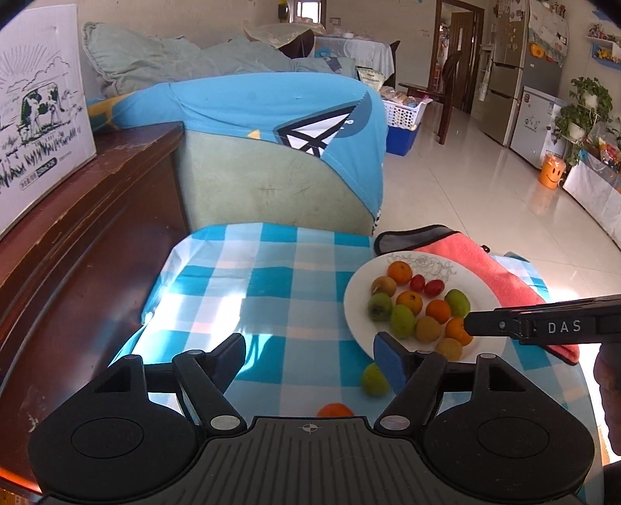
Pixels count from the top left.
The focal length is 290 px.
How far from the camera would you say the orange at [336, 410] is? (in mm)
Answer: Roughly 217 mm.
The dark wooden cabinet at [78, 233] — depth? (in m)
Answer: Roughly 0.182 m.
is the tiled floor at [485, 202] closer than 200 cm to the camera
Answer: Yes.
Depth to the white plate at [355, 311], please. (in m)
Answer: Roughly 0.315 m.
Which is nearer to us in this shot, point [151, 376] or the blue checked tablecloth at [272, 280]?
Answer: Point [151, 376].
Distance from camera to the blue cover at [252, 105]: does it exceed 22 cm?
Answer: Yes.
